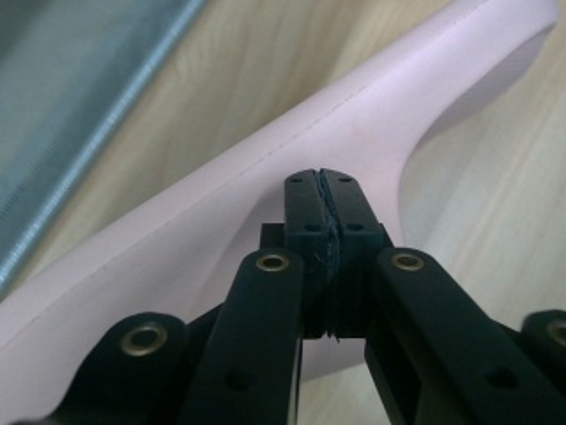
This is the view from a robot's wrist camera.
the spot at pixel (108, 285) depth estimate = 12 cm
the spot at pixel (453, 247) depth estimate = 20 cm
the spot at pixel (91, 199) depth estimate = 21 cm
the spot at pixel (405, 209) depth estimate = 21 cm
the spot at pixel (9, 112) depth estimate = 22 cm
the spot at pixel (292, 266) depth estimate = 8 cm
